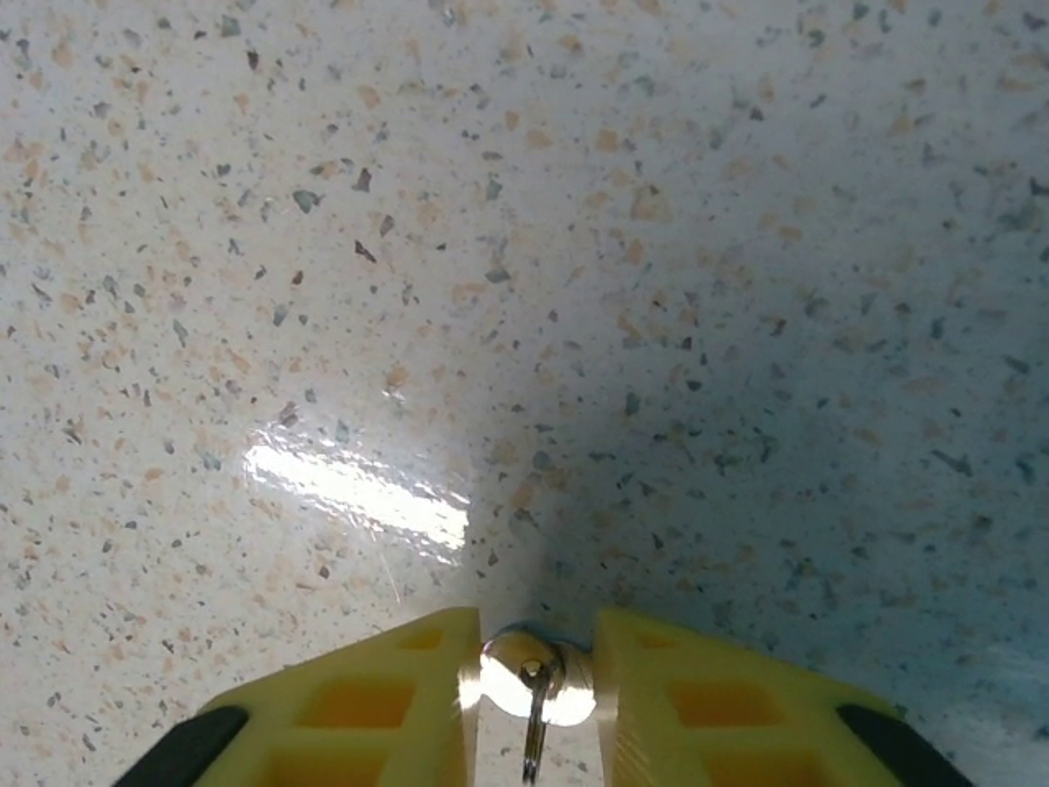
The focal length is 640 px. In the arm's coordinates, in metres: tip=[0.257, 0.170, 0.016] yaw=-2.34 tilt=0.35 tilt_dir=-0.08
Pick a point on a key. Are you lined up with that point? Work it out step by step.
Key: at (538, 686)
Where the gripper would land: (548, 610)
Gap right in the image ≈ -0.001 m
Gap up in the image ≈ -0.011 m
Image right, in the arm's axes = (cos(yaw), sin(yaw)) = (cos(-2.34), sin(-2.34)) = (-0.696, -0.718)
Image up, in the arm's axes = (-sin(yaw), cos(yaw)) = (0.718, -0.696)
Move = gap right × image right + gap up × image up = -0.001 × (-0.696, -0.718) + (-0.011) × (0.718, -0.696) = (-0.007, 0.008) m
Goal = tip + move = (0.257, 0.170) + (-0.007, 0.008) = (0.250, 0.178) m
Length of the move = √((-0.007)² + 0.008²) = 0.011 m
Lined up (within 0.02 m)? 0.011 < 0.02, so yes
